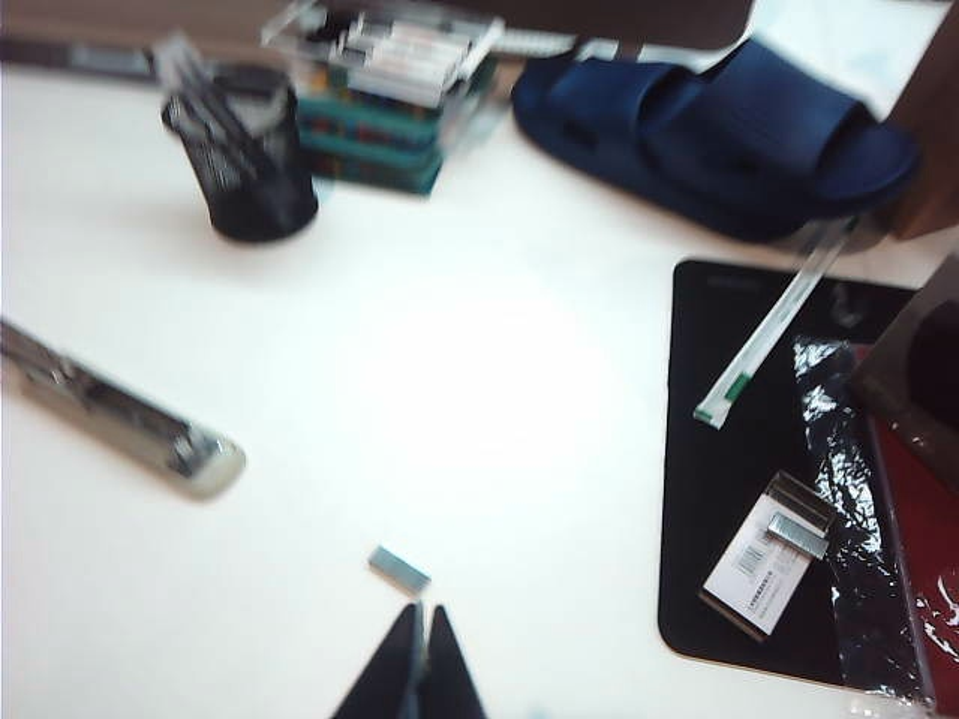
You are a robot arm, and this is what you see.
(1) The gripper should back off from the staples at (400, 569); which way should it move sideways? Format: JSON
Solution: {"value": "right"}
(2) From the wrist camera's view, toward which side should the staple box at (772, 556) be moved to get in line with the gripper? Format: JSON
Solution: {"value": "left"}
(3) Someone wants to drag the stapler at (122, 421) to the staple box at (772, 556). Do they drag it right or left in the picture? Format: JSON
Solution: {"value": "right"}
